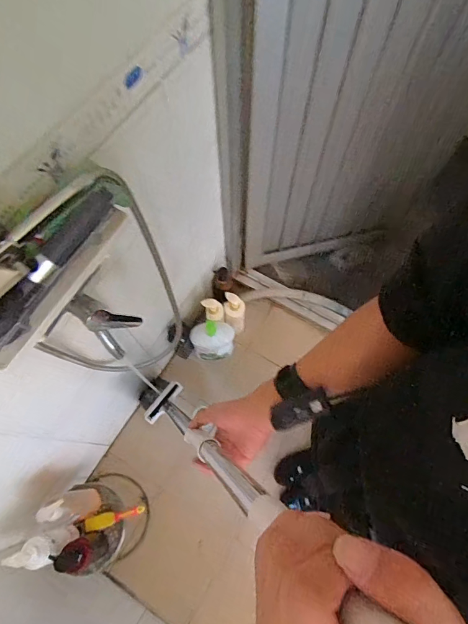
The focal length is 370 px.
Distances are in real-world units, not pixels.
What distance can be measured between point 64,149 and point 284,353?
49.87 inches

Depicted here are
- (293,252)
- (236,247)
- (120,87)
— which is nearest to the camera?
(120,87)

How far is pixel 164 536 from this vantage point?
4.500ft

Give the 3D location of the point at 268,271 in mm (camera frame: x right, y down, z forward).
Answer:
(168, -199, 1829)

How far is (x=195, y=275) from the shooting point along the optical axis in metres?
1.418

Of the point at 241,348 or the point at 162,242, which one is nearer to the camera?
the point at 162,242

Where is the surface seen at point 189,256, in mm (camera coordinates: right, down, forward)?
(-162, -202, 1363)

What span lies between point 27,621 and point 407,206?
1762 millimetres

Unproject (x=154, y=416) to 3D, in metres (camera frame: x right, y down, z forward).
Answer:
(-0.230, 0.302, 1.082)

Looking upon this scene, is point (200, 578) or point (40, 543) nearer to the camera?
point (40, 543)

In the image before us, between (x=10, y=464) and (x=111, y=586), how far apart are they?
592 mm

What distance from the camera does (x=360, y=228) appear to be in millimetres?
1686

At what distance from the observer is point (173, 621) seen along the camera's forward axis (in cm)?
124.2

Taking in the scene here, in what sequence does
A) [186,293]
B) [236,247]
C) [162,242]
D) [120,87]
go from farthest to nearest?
[236,247] > [186,293] > [162,242] > [120,87]

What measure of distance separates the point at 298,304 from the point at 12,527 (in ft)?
4.159

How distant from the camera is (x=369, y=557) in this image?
15.9cm

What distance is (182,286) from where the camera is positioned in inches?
54.80

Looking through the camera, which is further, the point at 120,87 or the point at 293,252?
the point at 293,252

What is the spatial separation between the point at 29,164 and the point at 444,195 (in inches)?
58.91

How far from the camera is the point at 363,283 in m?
1.880

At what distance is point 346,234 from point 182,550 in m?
1.457

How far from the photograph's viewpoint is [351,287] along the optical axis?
6.199ft

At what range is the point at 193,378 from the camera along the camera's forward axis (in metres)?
1.572
